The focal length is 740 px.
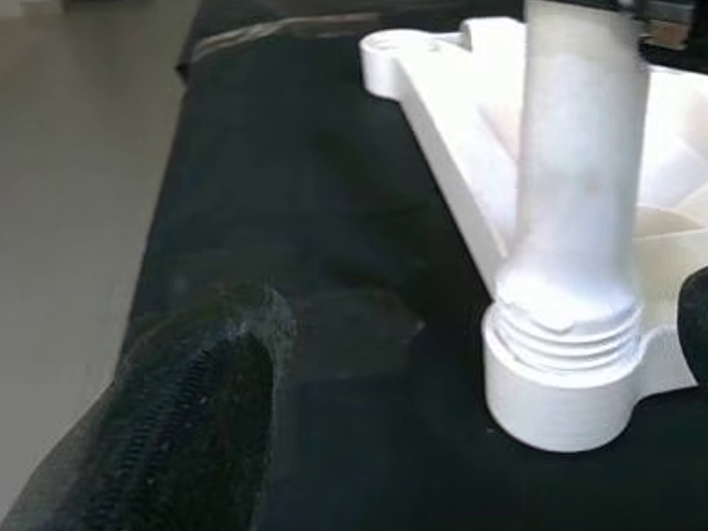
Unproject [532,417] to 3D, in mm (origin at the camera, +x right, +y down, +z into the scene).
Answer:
(62, 53, 258)

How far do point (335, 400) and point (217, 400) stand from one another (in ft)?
0.707

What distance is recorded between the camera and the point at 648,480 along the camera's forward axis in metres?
0.247

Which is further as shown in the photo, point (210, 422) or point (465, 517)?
point (465, 517)

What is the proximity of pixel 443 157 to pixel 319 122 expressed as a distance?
144 mm

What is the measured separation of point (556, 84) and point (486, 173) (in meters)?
0.152

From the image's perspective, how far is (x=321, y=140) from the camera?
0.491 m

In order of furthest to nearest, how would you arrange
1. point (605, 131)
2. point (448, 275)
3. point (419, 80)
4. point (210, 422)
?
point (419, 80), point (448, 275), point (605, 131), point (210, 422)

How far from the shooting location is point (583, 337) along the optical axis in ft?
0.802

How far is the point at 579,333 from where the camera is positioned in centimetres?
24.5

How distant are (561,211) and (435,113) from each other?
200 mm

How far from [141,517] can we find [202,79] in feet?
1.858

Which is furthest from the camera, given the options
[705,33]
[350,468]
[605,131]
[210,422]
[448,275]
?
[448,275]

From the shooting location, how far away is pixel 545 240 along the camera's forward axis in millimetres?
240

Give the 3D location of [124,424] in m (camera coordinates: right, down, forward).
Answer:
(-0.020, 0.014, 0.071)

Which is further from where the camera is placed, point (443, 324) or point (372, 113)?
point (372, 113)

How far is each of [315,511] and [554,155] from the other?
0.452ft

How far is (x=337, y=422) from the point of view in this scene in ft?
0.923

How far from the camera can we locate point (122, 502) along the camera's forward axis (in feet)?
0.212

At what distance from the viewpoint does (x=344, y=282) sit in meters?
0.356

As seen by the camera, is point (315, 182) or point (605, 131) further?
point (315, 182)

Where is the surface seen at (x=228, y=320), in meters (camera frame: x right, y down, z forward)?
(-0.014, 0.006, 0.087)

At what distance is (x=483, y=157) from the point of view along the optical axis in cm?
36.6
